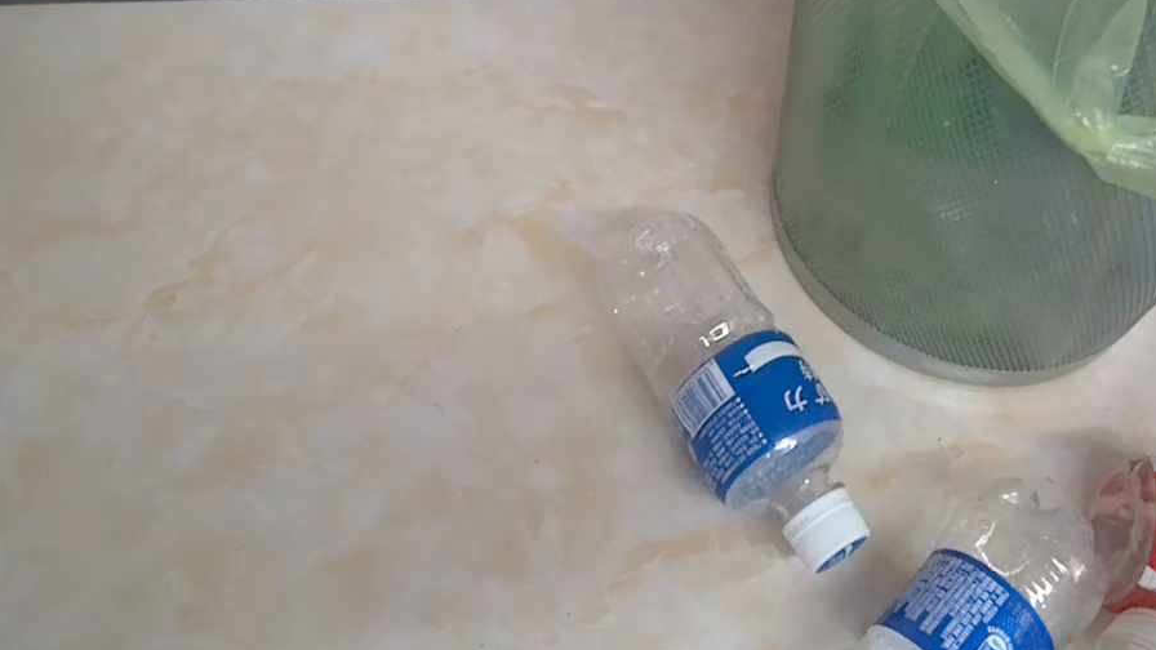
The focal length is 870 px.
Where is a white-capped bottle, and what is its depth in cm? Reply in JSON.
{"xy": [742, 393], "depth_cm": 35.2}
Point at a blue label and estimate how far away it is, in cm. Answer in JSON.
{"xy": [957, 614], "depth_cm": 31.9}
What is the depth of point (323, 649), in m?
0.347
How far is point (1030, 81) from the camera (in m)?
0.261
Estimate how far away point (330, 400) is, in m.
0.401
